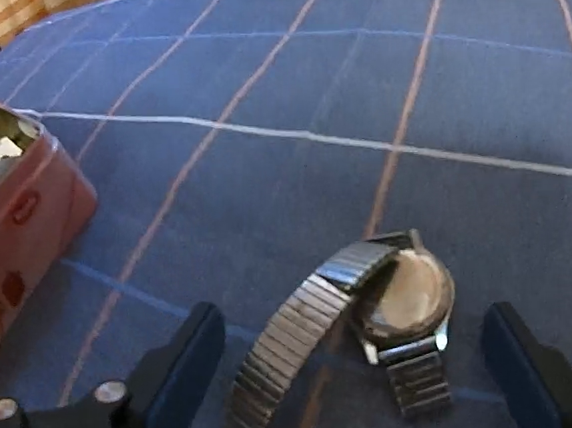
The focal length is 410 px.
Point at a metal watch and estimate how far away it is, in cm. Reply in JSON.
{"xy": [399, 319], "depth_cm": 11.6}
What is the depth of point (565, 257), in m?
0.127
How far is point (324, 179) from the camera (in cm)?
16.5
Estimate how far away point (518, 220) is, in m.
0.140
